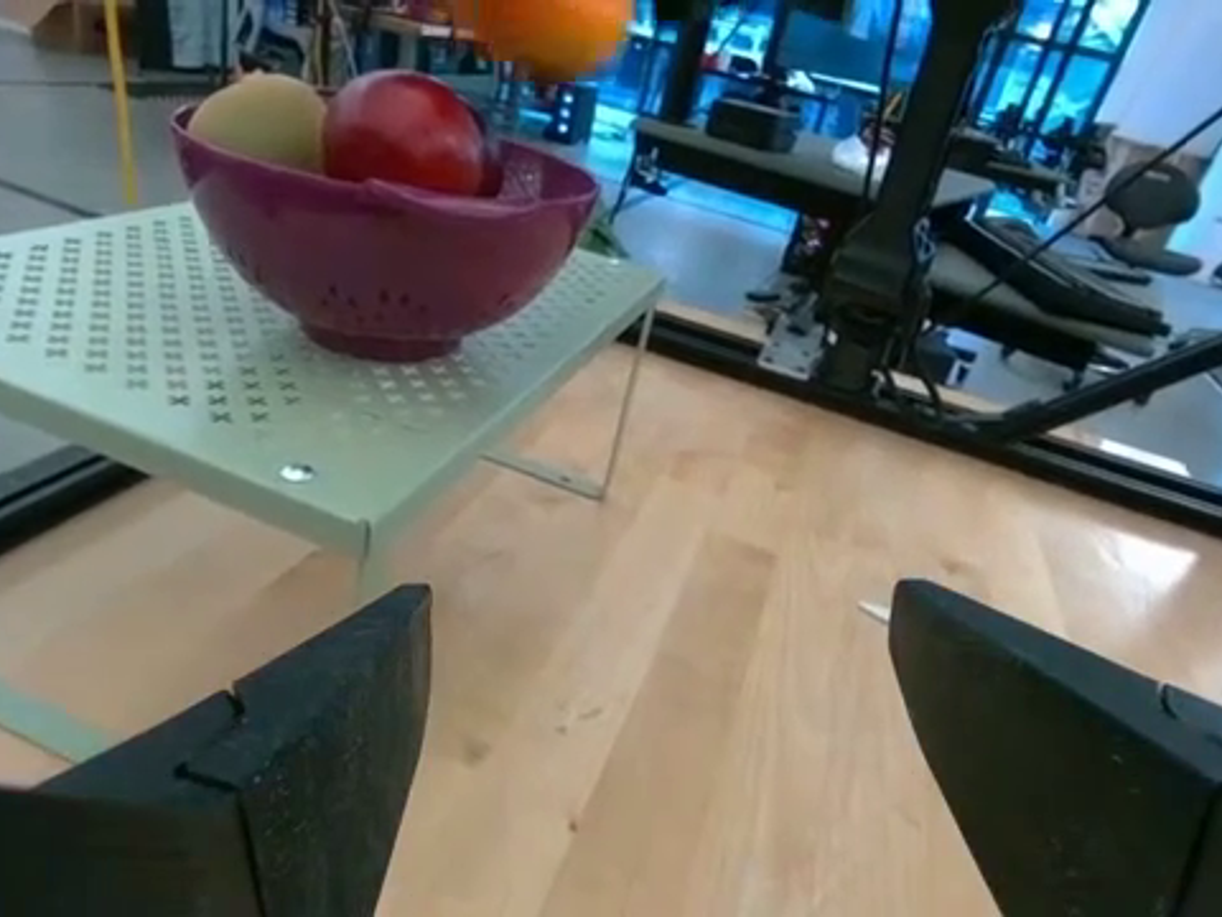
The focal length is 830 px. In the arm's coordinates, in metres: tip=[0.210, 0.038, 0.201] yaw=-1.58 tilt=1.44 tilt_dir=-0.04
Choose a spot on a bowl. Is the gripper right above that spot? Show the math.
Bowl: pixel (398, 255)
Spot straight below the gripper: below the picture
Gap right in the picture ≈ -0.065 m
Gap up in the picture ≈ 0.156 m
Picture right, in the arm's axes = (cos(yaw), sin(yaw)) = (cos(-1.58), sin(-1.58)) = (-0.009, -1.000)
Picture up, in the arm's axes = (-sin(yaw), cos(yaw)) = (1.000, -0.009)
Move = gap right · picture right + gap up · picture up = -0.065 · (-0.009, -1.000) + 0.156 · (1.000, -0.009) = (0.157, 0.064) m
Target = tip + move = (0.210, 0.038) + (0.157, 0.064) = (0.367, 0.102) m
Length of the move = √(0.157² + 0.064²) = 0.170 m
Lined up (within 0.02 m)? 0.170 ≥ 0.02, so no
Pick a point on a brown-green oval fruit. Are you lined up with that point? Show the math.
Brown-green oval fruit: pixel (258, 115)
Spot straight below the gripper: below the picture
Gap right in the picture ≈ -0.122 m
Gap up in the picture ≈ 0.198 m
Picture right, in the arm's axes = (cos(yaw), sin(yaw)) = (cos(-1.58), sin(-1.58)) = (-0.009, -1.000)
Picture up, in the arm's axes = (-sin(yaw), cos(yaw)) = (1.000, -0.009)
Move = gap right · picture right + gap up · picture up = -0.122 · (-0.009, -1.000) + 0.198 · (1.000, -0.009) = (0.199, 0.120) m
Target = tip + move = (0.210, 0.038) + (0.199, 0.120) = (0.409, 0.158) m
Length of the move = √(0.199² + 0.120²) = 0.232 m
Lined up (within 0.02 m)? 0.232 ≥ 0.02, so no
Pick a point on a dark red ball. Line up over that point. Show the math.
Dark red ball: pixel (408, 133)
Spot straight below the gripper: below the picture
Gap right in the picture ≈ -0.069 m
Gap up in the picture ≈ 0.167 m
Picture right, in the arm's axes = (cos(yaw), sin(yaw)) = (cos(-1.58), sin(-1.58)) = (-0.009, -1.000)
Picture up, in the arm's axes = (-sin(yaw), cos(yaw)) = (1.000, -0.009)
Move = gap right · picture right + gap up · picture up = -0.069 · (-0.009, -1.000) + 0.167 · (1.000, -0.009) = (0.168, 0.067) m
Target = tip + move = (0.210, 0.038) + (0.168, 0.067) = (0.378, 0.105) m
Length of the move = √(0.168² + 0.067²) = 0.181 m
Lined up before the move (within 0.02 m)? 0.181 ≥ 0.02, so no
